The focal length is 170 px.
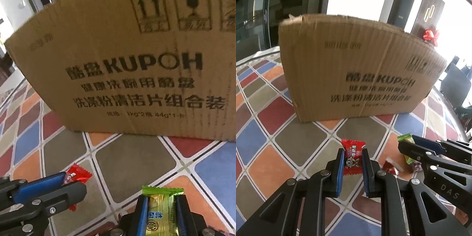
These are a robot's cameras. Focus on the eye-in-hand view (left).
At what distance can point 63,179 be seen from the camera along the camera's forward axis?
144 mm

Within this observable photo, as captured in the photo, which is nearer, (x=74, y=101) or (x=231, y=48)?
(x=231, y=48)

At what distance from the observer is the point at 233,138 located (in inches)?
4.97

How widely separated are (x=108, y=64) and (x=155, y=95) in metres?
0.042

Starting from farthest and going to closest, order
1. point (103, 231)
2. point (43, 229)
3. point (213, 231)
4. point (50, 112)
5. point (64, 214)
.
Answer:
point (50, 112), point (64, 214), point (103, 231), point (43, 229), point (213, 231)

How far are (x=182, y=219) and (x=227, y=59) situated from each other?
0.094 m

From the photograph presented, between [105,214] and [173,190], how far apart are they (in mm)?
69

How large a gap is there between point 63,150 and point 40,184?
0.087 metres

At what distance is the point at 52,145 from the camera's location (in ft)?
0.765

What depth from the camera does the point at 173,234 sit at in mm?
90

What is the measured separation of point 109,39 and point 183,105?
0.232ft

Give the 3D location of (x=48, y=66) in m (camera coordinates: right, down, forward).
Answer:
(-0.062, -0.047, 0.138)

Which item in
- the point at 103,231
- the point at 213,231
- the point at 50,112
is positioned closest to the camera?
the point at 213,231

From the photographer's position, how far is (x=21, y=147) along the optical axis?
0.275 m

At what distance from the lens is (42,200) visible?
102mm

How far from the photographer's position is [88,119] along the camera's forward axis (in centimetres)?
18.7

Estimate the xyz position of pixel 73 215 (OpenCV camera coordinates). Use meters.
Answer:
(-0.049, 0.092, 0.148)

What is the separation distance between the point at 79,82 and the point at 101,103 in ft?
0.096

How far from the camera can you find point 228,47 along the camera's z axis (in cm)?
7.2

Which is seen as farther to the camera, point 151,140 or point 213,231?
point 151,140

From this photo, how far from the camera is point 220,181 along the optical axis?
0.377ft

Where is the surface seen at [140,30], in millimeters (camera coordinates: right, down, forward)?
(9, -50, 88)

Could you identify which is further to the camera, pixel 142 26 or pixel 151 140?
pixel 151 140
